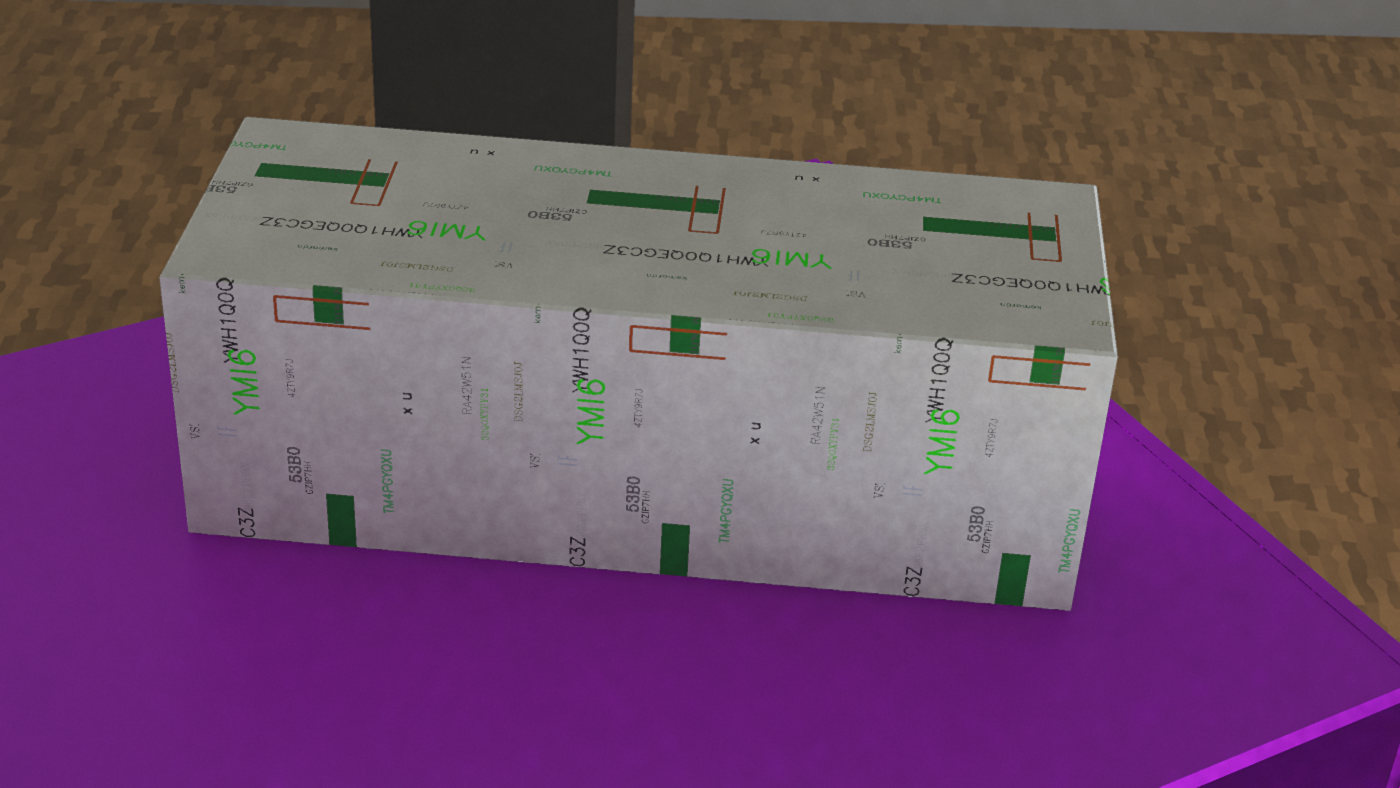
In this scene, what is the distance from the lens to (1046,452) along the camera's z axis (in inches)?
19.45

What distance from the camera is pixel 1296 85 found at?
305.6cm

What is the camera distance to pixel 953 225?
51.9cm

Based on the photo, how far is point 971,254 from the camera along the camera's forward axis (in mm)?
509

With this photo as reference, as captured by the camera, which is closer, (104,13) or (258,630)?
(258,630)

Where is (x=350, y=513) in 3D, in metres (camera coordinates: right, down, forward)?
(-0.082, 0.028, 0.521)

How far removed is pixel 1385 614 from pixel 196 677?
1831 millimetres

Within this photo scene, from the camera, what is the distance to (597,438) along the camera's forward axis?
19.77 inches

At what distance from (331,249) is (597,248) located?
60 millimetres

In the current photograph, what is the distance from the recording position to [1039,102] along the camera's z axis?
2982 mm

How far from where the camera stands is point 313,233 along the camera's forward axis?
503mm

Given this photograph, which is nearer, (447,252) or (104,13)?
(447,252)

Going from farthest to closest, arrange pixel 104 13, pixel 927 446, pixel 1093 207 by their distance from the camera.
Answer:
pixel 104 13 → pixel 1093 207 → pixel 927 446

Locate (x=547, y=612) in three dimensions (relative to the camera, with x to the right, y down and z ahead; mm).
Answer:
(-35, 50, 512)

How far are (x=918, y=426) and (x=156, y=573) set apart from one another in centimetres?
18.0

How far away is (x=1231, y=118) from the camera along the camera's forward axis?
296.8cm

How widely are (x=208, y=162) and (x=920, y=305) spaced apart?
2371 millimetres
